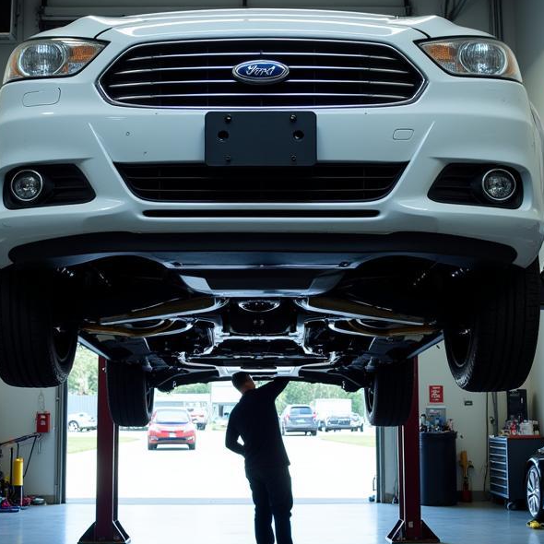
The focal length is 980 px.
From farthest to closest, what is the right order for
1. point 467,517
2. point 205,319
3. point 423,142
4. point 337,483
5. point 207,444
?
point 207,444 → point 337,483 → point 467,517 → point 205,319 → point 423,142

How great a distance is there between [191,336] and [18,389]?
8437mm

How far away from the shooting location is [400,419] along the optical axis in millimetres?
6868

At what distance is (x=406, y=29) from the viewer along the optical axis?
292 centimetres

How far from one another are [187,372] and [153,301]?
321 cm

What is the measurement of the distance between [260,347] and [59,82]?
2726mm

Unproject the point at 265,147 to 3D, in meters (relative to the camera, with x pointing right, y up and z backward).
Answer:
(-0.02, 0.34, -2.66)

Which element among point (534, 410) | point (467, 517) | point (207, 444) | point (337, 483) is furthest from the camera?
point (207, 444)

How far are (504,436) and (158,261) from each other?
9.34 meters

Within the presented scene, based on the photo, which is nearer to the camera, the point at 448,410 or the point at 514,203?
the point at 514,203

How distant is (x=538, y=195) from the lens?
2.85 metres

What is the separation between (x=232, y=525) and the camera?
9.45 m

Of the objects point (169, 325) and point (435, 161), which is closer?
point (435, 161)

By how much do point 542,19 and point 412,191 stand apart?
10.3 metres

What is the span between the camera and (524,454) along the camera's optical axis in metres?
11.3

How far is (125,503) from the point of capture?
39.0ft

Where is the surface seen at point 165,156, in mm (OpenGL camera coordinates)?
(-291, 317, -2660)

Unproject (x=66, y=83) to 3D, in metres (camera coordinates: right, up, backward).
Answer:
(-0.59, 0.54, -2.79)

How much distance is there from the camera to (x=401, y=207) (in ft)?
8.77

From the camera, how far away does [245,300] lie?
383 centimetres

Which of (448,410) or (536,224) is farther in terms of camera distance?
(448,410)

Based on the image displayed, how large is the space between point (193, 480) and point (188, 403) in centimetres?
1409

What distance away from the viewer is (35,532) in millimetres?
8891
